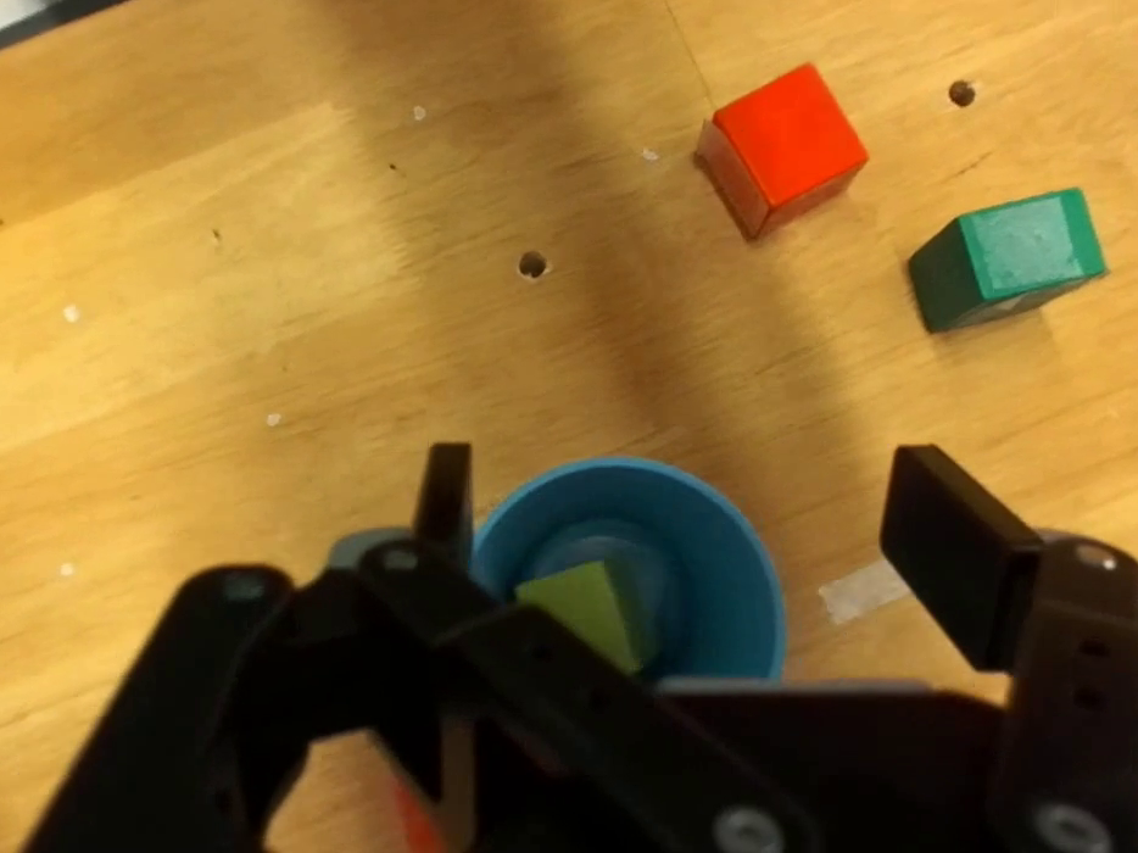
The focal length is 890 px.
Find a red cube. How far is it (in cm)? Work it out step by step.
Location: (784, 154)
Edges: (747, 94), (812, 206)
Span in pixels = √((812 - 747)² + (206 - 94)²) = 129 px
Real span ≈ 4.1 cm
Depth = focal length × real span / span in pixels = 890 × 4.1 / 129 = 28.3 cm
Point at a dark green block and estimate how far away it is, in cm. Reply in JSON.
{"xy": [1016, 251], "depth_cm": 26.1}
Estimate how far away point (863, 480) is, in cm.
29.4
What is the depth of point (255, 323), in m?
0.311
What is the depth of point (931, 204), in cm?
30.6
